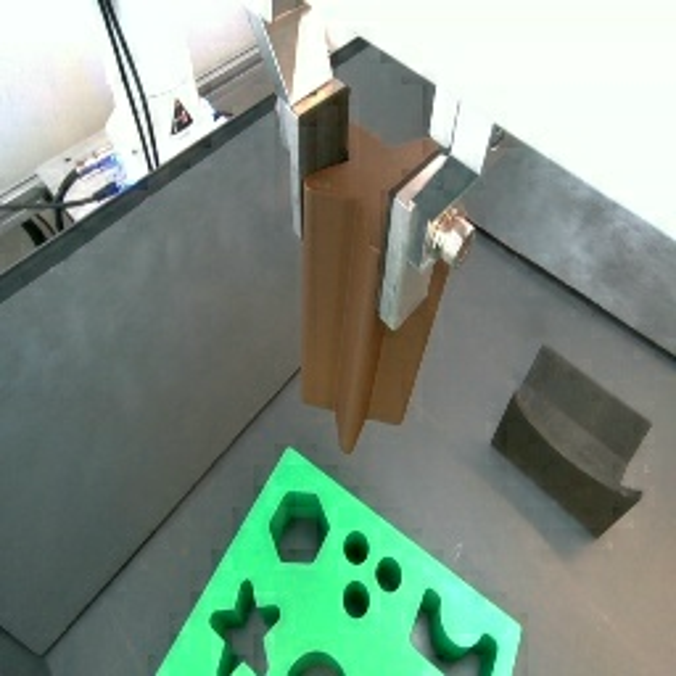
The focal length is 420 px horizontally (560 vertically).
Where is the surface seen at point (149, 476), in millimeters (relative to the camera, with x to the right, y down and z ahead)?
(-179, 101, 409)

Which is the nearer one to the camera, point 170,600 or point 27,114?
point 170,600

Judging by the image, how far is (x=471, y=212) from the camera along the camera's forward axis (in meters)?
0.619

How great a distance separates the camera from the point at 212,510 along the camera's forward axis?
0.426 metres

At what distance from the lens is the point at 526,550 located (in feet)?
1.317

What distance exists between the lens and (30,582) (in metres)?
0.354

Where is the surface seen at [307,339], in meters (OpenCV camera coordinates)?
(-0.009, -0.001, 0.171)

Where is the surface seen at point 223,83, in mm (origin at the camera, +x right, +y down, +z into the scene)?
(-240, -435, 924)

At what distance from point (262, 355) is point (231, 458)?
0.304 ft

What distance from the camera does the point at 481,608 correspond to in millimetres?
332

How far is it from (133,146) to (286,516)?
44.2 centimetres

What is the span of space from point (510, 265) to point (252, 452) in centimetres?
40.7

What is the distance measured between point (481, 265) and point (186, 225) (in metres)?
0.400

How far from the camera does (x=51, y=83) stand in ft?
2.290

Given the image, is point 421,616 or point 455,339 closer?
point 421,616

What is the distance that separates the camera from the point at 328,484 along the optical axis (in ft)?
1.258

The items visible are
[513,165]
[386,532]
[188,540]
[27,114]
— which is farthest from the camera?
[27,114]

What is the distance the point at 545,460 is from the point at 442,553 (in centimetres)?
12.3

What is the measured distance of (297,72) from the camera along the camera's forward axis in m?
0.124

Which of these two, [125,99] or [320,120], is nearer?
[320,120]

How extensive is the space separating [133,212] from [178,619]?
11.52 inches

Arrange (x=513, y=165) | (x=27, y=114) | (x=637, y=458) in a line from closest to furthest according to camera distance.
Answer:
(x=637, y=458), (x=513, y=165), (x=27, y=114)

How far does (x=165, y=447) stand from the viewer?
1.368ft
